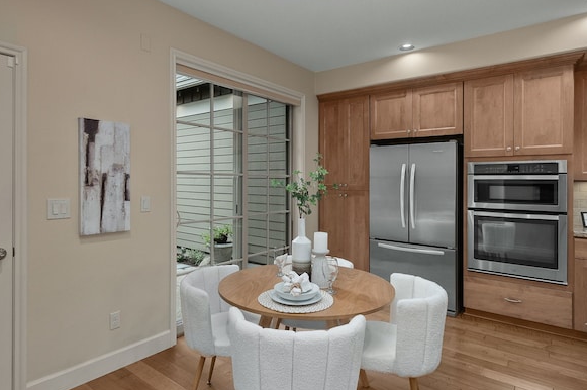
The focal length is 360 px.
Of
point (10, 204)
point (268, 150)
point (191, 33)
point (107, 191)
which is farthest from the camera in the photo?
point (268, 150)

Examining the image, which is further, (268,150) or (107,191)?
(268,150)

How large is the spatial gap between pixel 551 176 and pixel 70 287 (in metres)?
3.85

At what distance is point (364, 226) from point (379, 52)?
1924mm

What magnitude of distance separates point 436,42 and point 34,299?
3.94 meters

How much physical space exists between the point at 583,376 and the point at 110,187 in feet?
11.6

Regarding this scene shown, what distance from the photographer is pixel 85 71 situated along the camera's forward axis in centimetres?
228

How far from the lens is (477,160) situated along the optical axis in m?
3.53

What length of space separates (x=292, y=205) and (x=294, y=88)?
4.55 feet

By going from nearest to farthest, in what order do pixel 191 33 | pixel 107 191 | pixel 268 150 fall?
pixel 107 191 → pixel 191 33 → pixel 268 150

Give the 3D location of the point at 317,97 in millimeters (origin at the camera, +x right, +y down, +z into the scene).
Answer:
(305, -1243, 4552)

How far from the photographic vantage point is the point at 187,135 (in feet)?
10.4

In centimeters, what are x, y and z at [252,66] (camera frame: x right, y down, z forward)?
(-42, -129, 357)

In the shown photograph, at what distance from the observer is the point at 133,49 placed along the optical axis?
2.56 meters

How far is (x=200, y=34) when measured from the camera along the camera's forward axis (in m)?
3.04

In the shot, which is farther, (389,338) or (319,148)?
(319,148)

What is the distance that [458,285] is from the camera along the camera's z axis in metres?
3.65

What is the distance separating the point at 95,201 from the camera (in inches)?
91.9

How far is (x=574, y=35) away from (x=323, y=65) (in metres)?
2.33

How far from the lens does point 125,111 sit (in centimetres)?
251

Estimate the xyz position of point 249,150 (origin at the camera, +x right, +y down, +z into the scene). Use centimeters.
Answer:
(-47, -47, 374)

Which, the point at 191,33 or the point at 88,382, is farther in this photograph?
the point at 191,33

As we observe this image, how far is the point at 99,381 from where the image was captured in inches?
92.8
